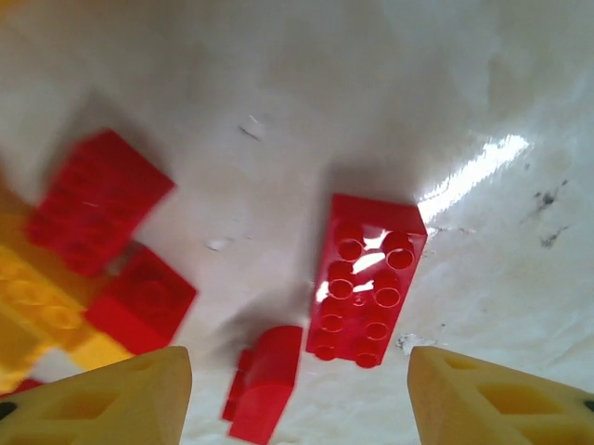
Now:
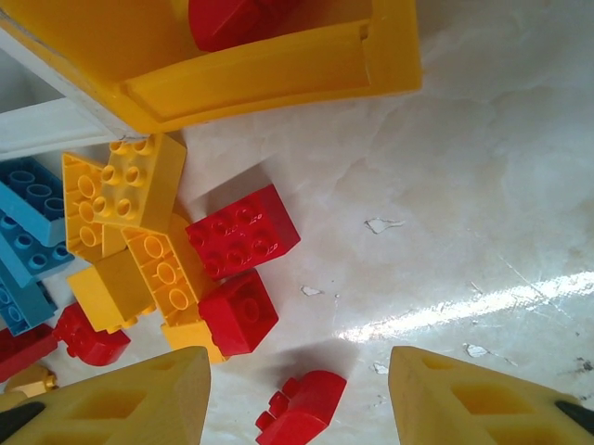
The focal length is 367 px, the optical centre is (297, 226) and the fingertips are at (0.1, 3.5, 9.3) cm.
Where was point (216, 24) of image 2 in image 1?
out of view
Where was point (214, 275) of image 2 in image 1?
[86, 273]
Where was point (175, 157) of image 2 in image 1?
out of view
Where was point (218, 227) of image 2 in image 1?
[60, 209]
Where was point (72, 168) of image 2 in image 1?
out of view
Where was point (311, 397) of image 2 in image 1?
[269, 362]
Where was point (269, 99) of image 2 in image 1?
out of view
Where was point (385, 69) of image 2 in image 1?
out of view
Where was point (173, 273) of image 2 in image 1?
[36, 289]
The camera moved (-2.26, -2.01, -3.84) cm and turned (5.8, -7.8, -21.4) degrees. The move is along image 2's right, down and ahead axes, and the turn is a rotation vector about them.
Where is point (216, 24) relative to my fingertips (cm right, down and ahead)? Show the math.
In image 1: out of view, so can't triangulate
Depth ~ 12.9 cm
Right of the camera = (x - centre x) * depth / focal length = (216 - 297) * 12.9 / 367 = -2.8 cm
Down from the camera = (y - centre y) * depth / focal length = (24 - 226) * 12.9 / 367 = -7.1 cm
Offset = (right, down, depth) - fingertips = (-2.8, -7.1, 12.9) - (0.1, 3.5, 9.3) = (-2.9, -10.6, 3.6) cm
Between the fingers? no
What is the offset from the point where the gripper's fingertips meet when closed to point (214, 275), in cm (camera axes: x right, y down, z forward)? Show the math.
In image 1: (86, 273)
Lens distortion: small
Without the rotation = (86, 273) rotated by (-5.8, 7.8, 21.4) degrees = (137, 239)
Shift in x = 137 - 214 = -77 px
Pixels from centre = 137 - 297 = -160 px
Depth = (focal length * move right - pixels from centre * move ahead) / shift = (367 * (-2.26) - (-160) * (-3.84)) / (-77) = (-829.42 - 614.4) / (-77) = -1443.82 / (-77) = 18.8 cm
Right of the camera = (x - centre x) * depth / focal length = (214 - 297) * 18.8 / 367 = -4.3 cm
Down from the camera = (y - centre y) * depth / focal length = (275 - 226) * 18.8 / 367 = 2.5 cm
Offset = (right, down, depth) - fingertips = (-4.3, 2.5, 18.8) - (0.1, 3.5, 9.3) = (-4.4, -1.0, 9.5) cm
Between the fingers? no
